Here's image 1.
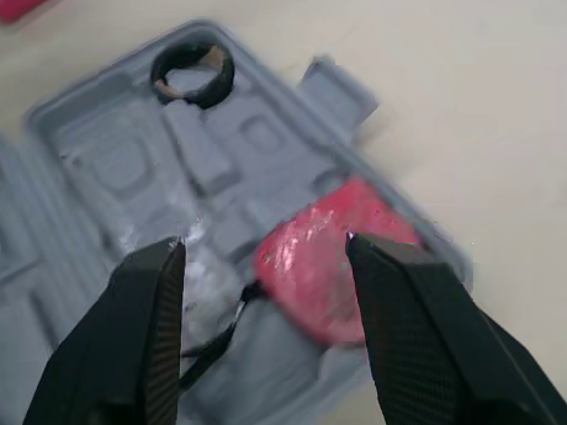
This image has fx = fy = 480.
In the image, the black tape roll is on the left.
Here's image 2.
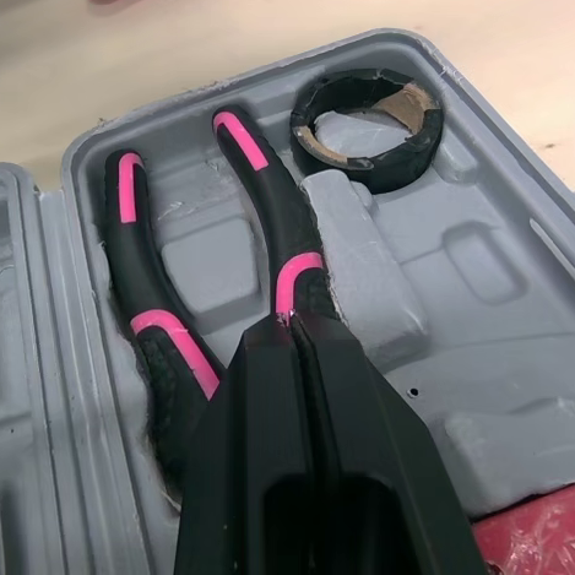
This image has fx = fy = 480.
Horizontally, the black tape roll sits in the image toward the right.
